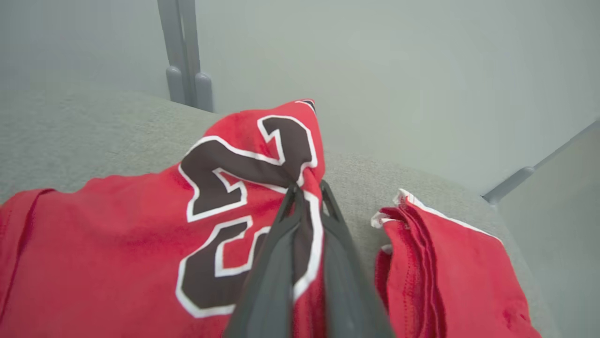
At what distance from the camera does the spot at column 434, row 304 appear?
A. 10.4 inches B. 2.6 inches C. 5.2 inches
C
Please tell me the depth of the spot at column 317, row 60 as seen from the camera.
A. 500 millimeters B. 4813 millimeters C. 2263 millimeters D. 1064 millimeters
A
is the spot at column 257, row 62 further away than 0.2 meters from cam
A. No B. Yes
B
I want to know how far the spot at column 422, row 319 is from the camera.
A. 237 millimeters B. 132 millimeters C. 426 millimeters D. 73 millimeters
B
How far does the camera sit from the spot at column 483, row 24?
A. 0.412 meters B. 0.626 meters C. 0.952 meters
A
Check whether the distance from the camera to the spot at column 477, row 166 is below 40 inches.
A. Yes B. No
A
